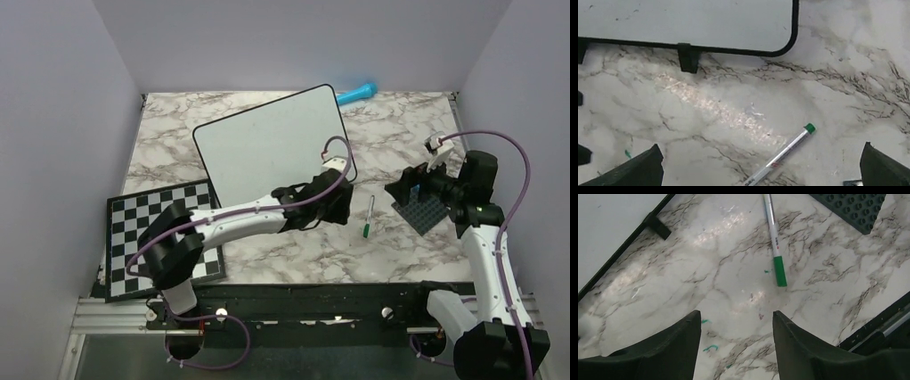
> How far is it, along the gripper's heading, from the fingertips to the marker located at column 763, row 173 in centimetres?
8.6 cm.
